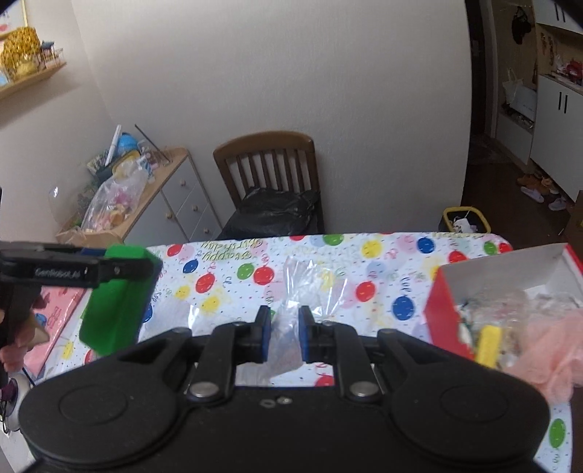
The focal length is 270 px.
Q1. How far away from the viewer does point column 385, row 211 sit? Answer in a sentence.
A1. The picture puts point column 385, row 211 at a depth of 129.3 cm.

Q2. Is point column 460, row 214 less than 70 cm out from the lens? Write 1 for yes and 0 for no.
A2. 0

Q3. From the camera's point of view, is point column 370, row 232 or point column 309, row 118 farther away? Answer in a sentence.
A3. From the camera's viewpoint, the farther of point column 309, row 118 and point column 370, row 232 is point column 370, row 232.

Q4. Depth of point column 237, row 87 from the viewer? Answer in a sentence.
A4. The range from the camera to point column 237, row 87 is 93.9 cm.

